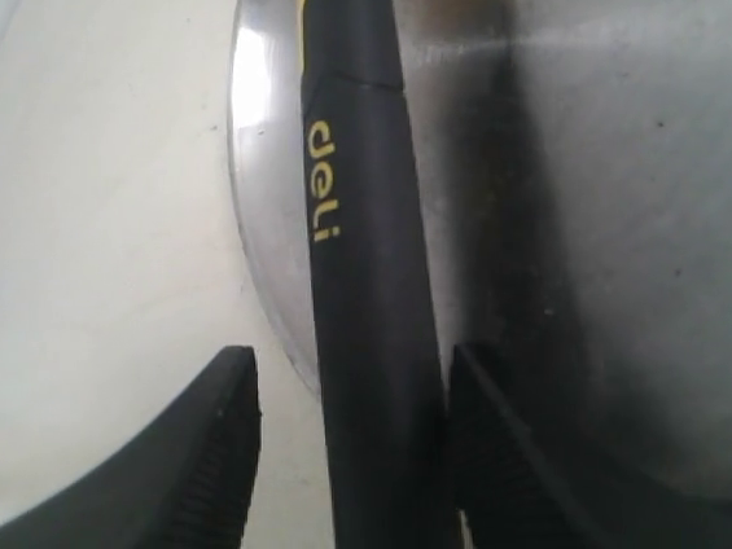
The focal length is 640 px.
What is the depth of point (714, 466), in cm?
10.5
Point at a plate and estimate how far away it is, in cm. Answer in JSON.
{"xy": [582, 187], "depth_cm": 12.9}
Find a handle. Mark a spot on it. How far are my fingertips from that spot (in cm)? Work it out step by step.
Where the fingertips would meet: pixel (356, 393), depth ~ 12.0 cm
Handle: pixel (364, 251), depth ~ 11.8 cm
Forward = object depth - fingertip depth = 11.8 - 12.0 = -0.2 cm
Right of the fingertips ~ 0.2 cm
Down from the fingertips ~ -2.7 cm
Straight-line distance = sqrt(forward**2 + right**2 + down**2) = sqrt((-0.2)**2 + 0.2**2 + (-2.7)**2) = 2.7 cm
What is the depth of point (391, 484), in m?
0.11
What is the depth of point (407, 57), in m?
0.17
